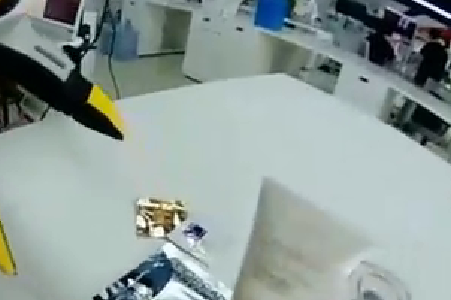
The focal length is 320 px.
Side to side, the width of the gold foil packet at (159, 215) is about 2.4 inches.
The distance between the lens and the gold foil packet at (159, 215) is 15.3 inches.
